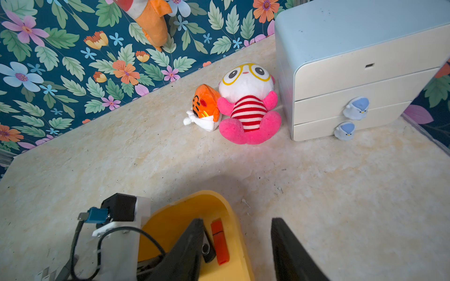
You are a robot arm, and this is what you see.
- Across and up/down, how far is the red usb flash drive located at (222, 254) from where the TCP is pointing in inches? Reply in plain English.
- The alignment correction needed for the red usb flash drive located at (222, 254) in the gripper's frame is 0.5 inches to the left and 6.7 inches down.
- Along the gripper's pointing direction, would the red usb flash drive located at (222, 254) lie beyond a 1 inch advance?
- Yes
